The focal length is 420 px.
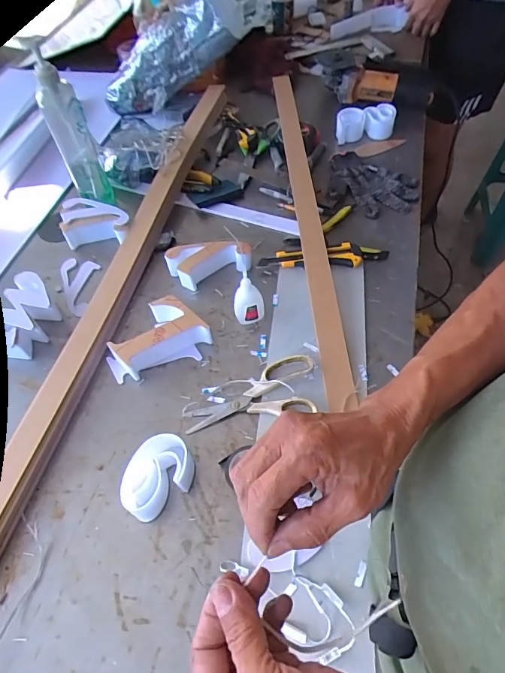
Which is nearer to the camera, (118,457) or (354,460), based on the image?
(354,460)

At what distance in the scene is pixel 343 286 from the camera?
0.664 m

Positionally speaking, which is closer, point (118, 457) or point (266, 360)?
point (118, 457)

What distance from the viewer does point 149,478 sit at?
1.587ft

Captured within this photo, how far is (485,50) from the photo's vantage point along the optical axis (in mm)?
1116

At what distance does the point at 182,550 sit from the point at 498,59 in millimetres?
1442

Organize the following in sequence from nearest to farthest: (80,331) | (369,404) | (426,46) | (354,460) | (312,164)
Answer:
(354,460) → (369,404) → (80,331) → (312,164) → (426,46)

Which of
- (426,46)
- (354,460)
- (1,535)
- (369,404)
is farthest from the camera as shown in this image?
(426,46)

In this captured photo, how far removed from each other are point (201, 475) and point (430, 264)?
134.8cm

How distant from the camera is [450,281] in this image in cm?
158.3

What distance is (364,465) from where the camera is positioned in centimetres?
26.7

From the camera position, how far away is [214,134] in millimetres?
911

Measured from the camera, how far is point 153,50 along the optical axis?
911 mm

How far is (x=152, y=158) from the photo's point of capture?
82.7 cm

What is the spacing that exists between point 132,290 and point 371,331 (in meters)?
0.386

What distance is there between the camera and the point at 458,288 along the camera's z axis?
1.612m

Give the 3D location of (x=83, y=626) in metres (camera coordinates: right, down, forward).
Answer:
(-0.174, 0.299, 0.433)

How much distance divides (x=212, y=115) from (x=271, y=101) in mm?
194

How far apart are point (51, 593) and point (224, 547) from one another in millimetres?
191

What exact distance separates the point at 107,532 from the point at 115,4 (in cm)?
227.5

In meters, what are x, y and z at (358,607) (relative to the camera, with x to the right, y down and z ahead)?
(0.107, 0.272, 0.421)

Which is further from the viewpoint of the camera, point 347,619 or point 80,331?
point 80,331

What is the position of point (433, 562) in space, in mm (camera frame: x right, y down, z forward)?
(121, 151, 280)
